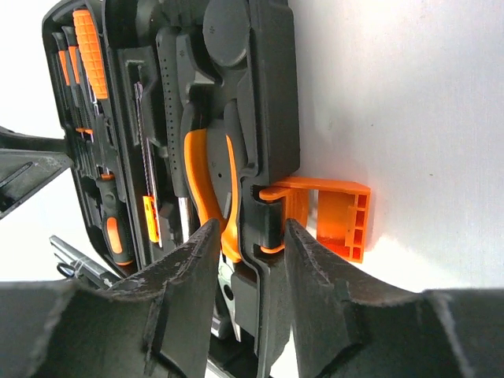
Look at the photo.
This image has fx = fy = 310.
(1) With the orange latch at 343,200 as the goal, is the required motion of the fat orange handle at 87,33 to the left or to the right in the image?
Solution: right
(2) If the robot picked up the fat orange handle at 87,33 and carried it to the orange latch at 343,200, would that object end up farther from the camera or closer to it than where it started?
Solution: closer
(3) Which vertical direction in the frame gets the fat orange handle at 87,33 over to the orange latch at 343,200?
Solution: down
